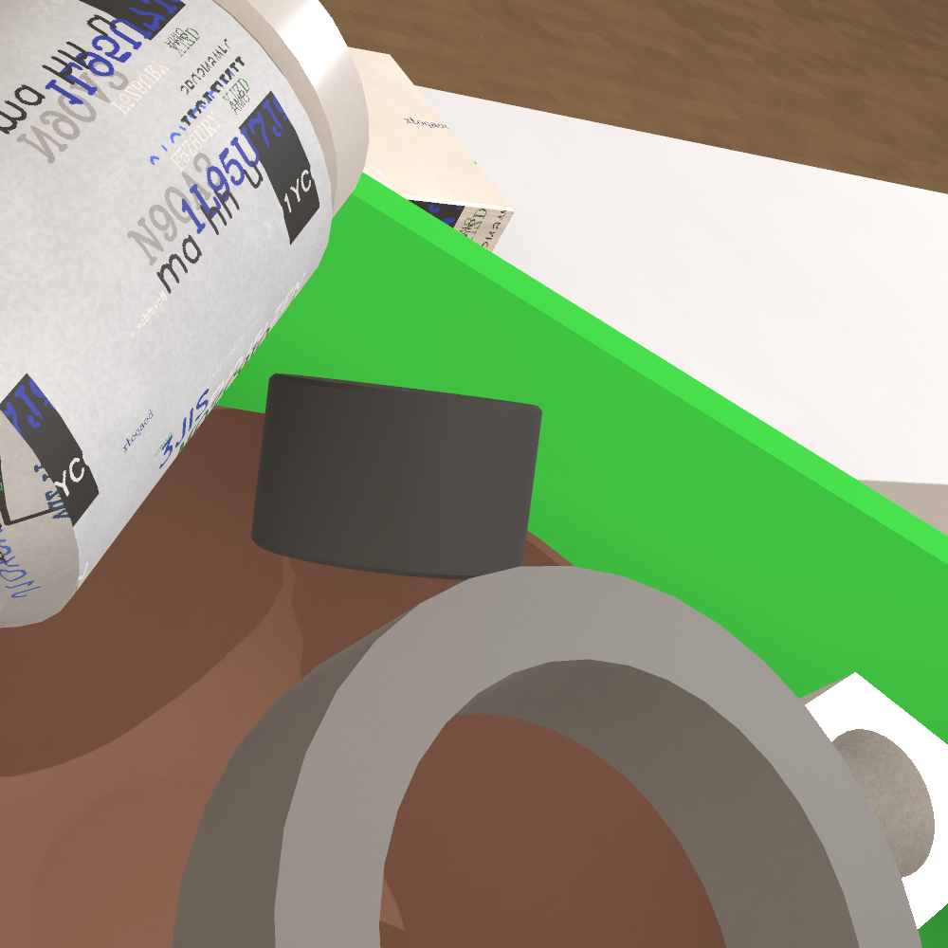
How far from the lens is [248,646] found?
12.28 inches

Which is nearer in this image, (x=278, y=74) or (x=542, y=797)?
(x=278, y=74)

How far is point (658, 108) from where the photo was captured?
273.3 centimetres

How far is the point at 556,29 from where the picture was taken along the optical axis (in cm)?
279.3

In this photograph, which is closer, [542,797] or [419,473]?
[419,473]

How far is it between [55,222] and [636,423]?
17.2cm

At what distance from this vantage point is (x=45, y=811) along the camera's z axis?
274 mm

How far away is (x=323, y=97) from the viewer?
0.779ft

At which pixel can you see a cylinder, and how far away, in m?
[394, 478], 0.266 m

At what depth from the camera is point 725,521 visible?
0.348 meters

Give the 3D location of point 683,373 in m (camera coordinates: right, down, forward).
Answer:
(0.044, -0.021, 0.347)

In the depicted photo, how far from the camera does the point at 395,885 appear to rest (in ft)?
0.974

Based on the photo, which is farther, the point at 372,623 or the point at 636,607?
the point at 372,623

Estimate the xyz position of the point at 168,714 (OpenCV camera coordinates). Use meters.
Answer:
(-0.056, 0.044, 0.301)

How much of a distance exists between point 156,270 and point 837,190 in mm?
559

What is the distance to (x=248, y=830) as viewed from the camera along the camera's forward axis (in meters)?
0.180

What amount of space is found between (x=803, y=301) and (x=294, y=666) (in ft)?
1.135

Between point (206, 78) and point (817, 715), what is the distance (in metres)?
0.138
